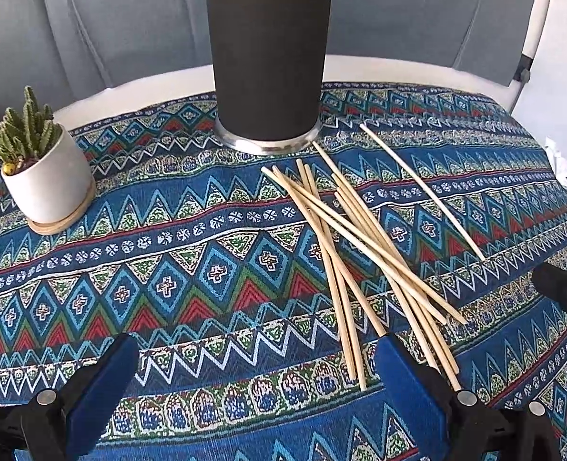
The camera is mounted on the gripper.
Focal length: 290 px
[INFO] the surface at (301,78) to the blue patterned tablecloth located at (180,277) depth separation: 3.6 centimetres
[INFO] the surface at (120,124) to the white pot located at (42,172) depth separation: 14.0 centimetres
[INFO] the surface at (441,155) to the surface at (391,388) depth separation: 21.7 centimetres
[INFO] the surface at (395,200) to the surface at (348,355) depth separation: 8.3 centimetres
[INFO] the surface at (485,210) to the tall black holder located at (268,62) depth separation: 5.1 centimetres
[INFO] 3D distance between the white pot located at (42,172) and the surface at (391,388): 25.8 centimetres
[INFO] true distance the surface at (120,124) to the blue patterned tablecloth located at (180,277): 23.8 centimetres
